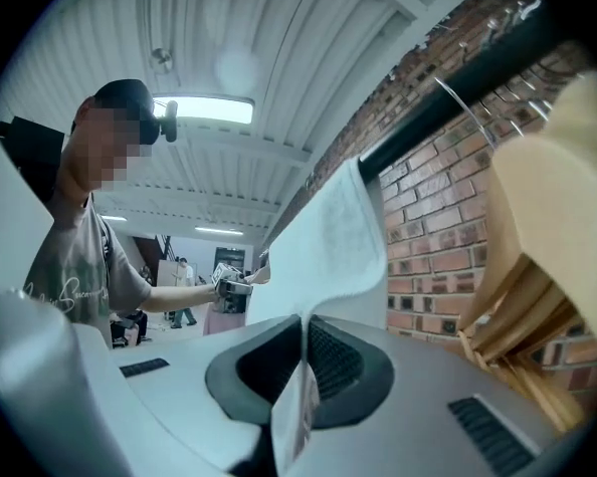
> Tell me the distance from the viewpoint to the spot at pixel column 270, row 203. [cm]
Looks like 300.5cm.
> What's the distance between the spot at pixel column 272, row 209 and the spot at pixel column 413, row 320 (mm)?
Looks like 2933mm.
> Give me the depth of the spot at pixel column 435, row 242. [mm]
Approximately 363mm.
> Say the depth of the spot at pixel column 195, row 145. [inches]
That's 51.6in.
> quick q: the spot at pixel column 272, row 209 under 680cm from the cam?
yes
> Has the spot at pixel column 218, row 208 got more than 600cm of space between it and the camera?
no
